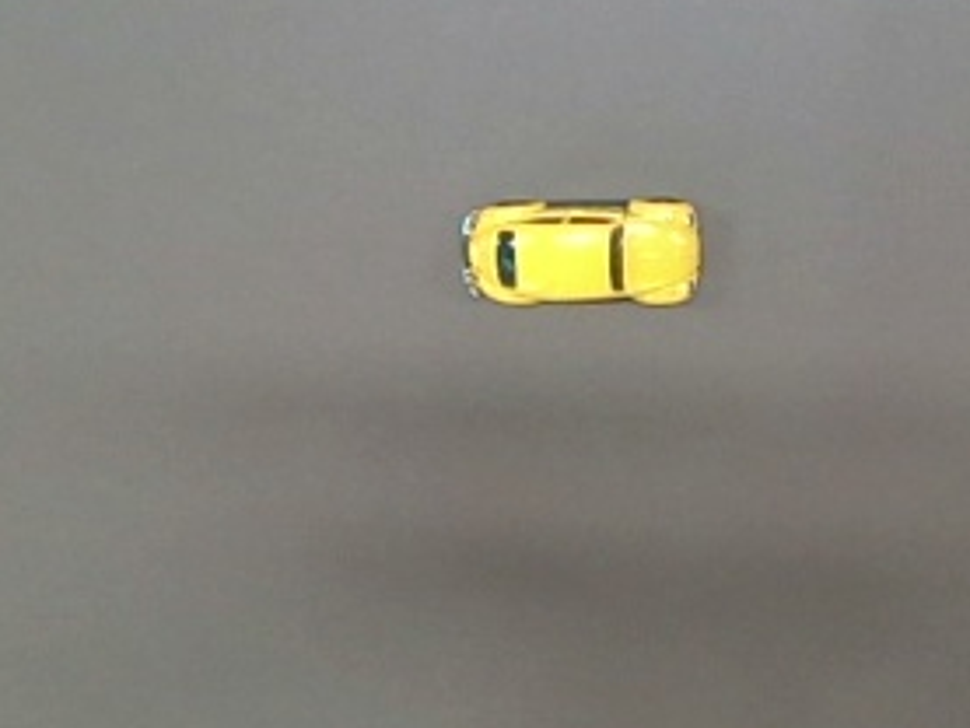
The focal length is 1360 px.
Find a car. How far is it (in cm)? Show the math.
Pixel: (534, 253)
Edges: (463, 252), (698, 252)
Size in pixels = 698 - 463 = 235 px
Actual size: about 10.6 cm
Depth = focal length * actual size / size in pixels = 1360 * 10.6 / 235 = 61.3 cm
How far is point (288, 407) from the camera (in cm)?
66.0
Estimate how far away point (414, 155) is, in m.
0.63
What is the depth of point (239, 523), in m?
0.67
